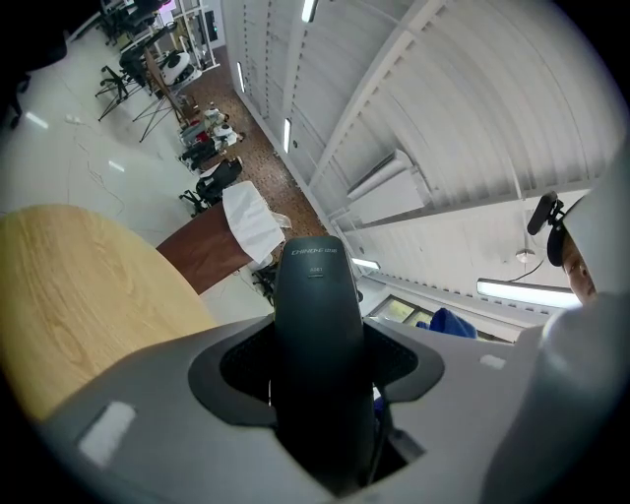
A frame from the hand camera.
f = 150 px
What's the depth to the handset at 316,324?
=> The distance from the camera to the handset at 316,324 comes out to 9 centimeters.
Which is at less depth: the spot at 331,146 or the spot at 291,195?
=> Of the spot at 331,146 and the spot at 291,195, nearest the camera position is the spot at 331,146.
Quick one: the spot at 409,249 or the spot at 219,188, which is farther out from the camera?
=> Comparing the spot at 219,188 with the spot at 409,249, the object at greater depth is the spot at 409,249.
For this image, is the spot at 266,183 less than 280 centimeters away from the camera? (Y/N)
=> N
